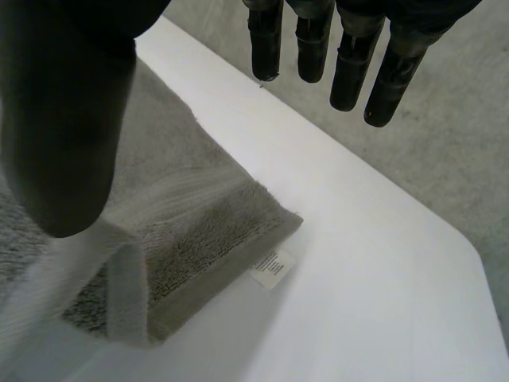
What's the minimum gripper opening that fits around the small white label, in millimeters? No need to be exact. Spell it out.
twenty-one millimetres

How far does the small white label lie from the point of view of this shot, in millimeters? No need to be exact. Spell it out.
two hundred sixty-three millimetres

